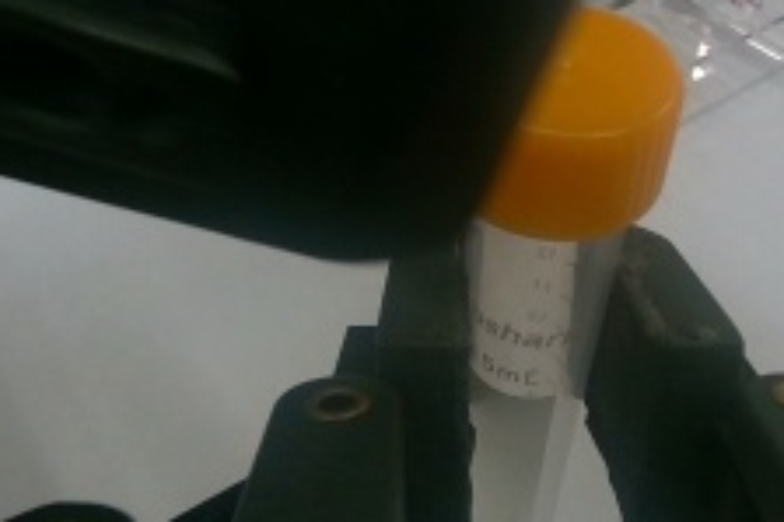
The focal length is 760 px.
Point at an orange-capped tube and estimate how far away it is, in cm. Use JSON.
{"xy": [579, 180], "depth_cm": 6.5}
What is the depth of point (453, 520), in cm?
8.2
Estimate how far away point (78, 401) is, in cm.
20.1
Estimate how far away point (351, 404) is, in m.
0.075
